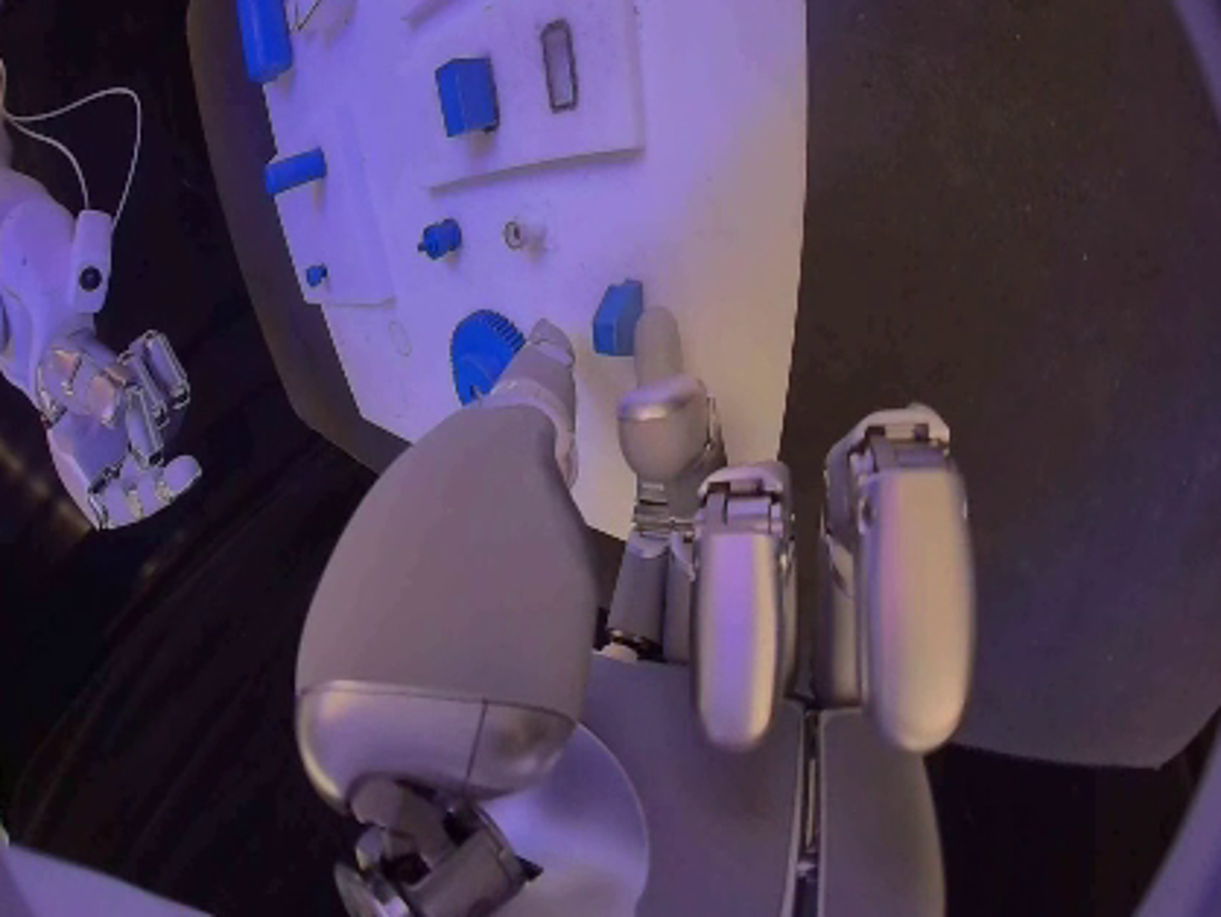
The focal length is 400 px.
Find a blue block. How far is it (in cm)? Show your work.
Position in the image: (468, 83)
Opposite edges: (461, 58), (473, 130)
Apparent size = √((473 − 461)² + (130 − 58)²) = 73 px
True size ≈ 2.4 cm
Distance from the camera = focal length × true size / apparent size = 400 × 2.4 / 73 = 13.2 cm
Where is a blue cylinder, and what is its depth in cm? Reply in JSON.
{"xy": [308, 165], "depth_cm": 19.3}
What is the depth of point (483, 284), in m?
0.200
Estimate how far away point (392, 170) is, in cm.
19.1
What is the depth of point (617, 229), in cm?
14.8
